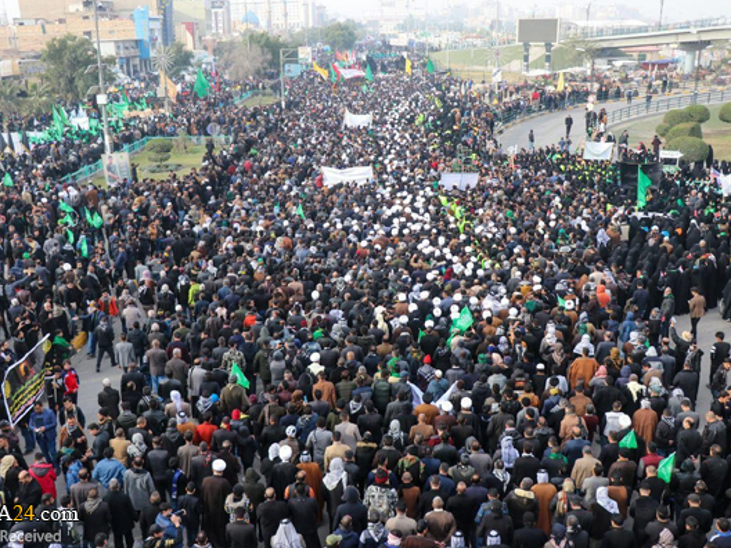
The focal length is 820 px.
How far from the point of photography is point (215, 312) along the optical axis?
13901mm

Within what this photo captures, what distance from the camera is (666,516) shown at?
26.0 feet

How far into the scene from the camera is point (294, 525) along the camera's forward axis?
8.81 metres

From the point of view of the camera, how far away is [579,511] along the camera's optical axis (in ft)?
26.6

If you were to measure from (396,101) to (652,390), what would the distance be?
40.8m

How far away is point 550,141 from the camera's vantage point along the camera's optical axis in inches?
1709

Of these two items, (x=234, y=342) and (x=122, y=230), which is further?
(x=122, y=230)

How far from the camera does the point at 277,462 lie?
9.52 metres

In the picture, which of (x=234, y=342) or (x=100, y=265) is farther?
(x=100, y=265)

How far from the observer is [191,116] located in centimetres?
4462

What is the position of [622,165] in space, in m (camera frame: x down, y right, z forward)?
(-3.33, 7.87, 25.46)

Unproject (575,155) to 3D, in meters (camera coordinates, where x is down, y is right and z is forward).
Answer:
(-4.35, 7.70, 30.46)

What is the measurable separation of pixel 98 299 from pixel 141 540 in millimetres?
7341

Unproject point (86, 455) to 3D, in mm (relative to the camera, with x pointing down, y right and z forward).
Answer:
(2082, -3190, 9362)

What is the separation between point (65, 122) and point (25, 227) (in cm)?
1494

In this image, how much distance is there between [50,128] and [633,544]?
124 ft

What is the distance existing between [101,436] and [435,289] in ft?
22.5

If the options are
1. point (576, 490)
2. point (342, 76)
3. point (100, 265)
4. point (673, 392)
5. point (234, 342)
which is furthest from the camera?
point (342, 76)

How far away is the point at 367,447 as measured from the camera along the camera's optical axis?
380 inches

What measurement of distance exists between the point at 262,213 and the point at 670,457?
1460cm

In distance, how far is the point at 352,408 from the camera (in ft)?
34.2

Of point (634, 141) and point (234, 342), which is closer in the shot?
point (234, 342)

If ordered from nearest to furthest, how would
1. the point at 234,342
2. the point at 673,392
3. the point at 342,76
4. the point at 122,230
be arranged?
the point at 673,392, the point at 234,342, the point at 122,230, the point at 342,76
